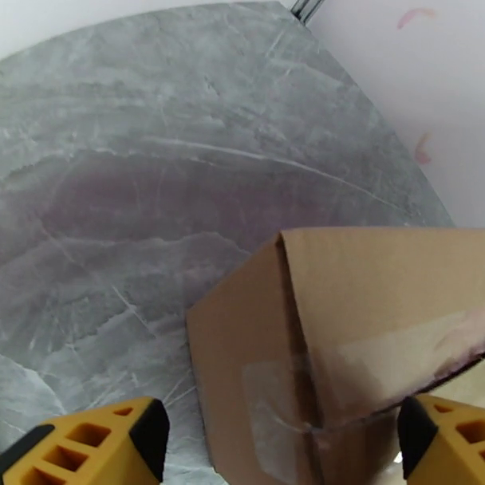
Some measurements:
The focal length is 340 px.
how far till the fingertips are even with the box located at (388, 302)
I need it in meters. Roughly 0.038 m
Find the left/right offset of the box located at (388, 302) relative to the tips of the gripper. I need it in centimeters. 3.5 cm right
